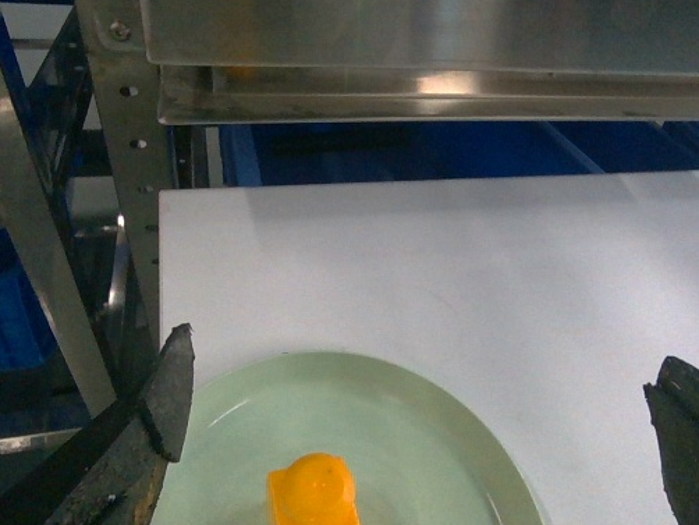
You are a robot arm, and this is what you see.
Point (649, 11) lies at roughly 308 millimeters from the camera.
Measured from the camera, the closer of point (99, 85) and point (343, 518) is point (343, 518).
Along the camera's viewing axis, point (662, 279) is 389 millimeters out.
